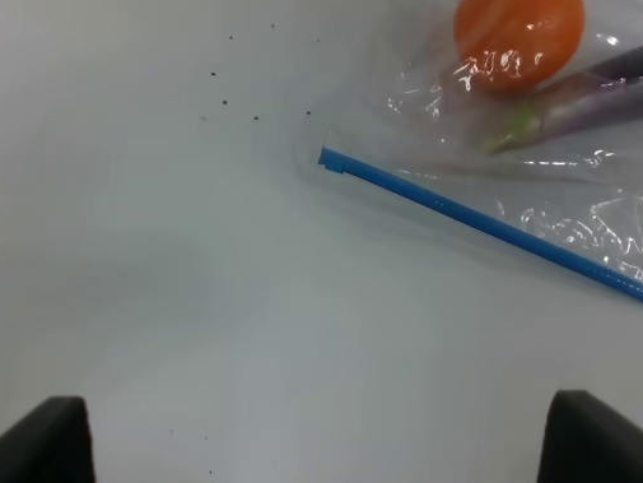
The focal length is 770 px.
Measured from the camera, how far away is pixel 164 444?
12.66 inches

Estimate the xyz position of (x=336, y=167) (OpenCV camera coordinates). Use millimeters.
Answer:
(8, -40, 421)

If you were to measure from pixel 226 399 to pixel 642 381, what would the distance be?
0.186 metres

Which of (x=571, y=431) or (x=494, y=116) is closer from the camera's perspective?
(x=571, y=431)

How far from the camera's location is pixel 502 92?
1.484 ft

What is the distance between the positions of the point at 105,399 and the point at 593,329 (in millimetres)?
226

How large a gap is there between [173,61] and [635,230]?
0.277 metres

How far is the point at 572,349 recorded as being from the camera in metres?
0.361

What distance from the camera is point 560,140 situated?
0.443 metres

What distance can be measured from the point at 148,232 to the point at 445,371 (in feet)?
0.530

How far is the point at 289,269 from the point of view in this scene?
1.244 ft

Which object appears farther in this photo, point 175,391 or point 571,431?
point 175,391

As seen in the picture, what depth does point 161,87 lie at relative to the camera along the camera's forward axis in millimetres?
453

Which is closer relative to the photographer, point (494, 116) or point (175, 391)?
point (175, 391)

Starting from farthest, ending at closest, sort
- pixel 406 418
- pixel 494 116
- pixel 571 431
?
pixel 494 116 → pixel 406 418 → pixel 571 431

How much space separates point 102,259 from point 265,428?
0.395ft

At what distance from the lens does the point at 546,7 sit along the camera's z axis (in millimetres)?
430

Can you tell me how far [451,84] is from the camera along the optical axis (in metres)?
0.464

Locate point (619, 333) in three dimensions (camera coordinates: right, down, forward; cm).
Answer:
(13.9, 4.3, 36.8)

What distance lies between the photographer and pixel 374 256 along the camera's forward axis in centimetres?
38.7

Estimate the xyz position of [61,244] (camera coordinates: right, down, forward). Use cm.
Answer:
(-12.9, 0.1, 38.1)

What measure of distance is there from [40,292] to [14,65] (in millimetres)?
166

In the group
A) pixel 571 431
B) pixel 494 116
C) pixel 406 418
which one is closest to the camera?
pixel 571 431
